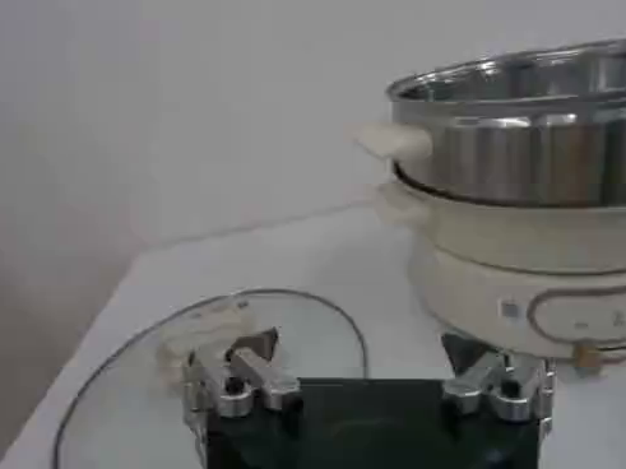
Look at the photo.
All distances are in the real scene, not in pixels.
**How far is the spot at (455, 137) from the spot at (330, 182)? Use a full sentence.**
As the crow flies, the spot at (455, 137) to the spot at (330, 182) is 42.1 centimetres.

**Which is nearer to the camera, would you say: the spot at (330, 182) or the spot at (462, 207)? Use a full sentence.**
Depth-wise, of the spot at (330, 182) and the spot at (462, 207), the nearer is the spot at (462, 207).

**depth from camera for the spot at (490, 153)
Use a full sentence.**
Seen from the camera, the spot at (490, 153) lies at a depth of 27.3 centimetres.

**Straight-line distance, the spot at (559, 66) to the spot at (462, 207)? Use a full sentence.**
Going straight from the spot at (559, 66) to the spot at (462, 207) covers 27.2 centimetres.

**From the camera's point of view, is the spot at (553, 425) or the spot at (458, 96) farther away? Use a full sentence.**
Between the spot at (458, 96) and the spot at (553, 425), the object deeper in the scene is the spot at (458, 96).

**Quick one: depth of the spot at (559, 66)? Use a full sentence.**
From the viewpoint of this photo, the spot at (559, 66) is 45.0 centimetres away.

